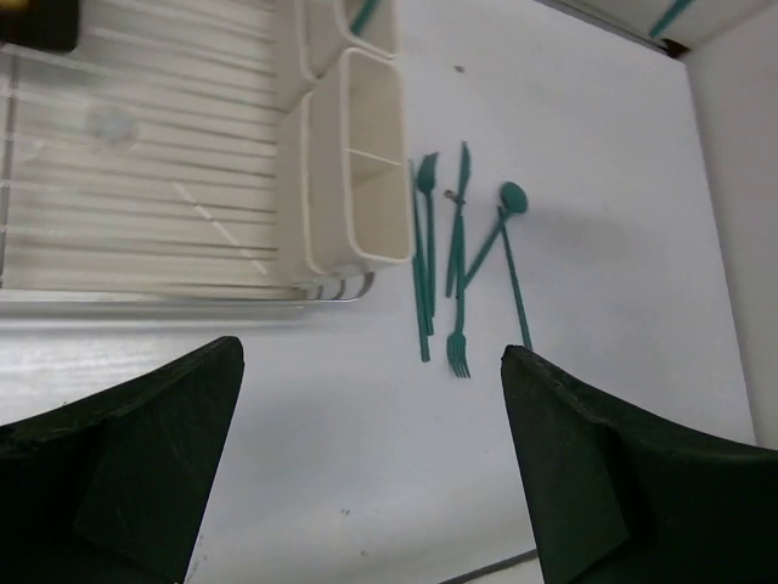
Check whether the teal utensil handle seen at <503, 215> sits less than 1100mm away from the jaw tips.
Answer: yes
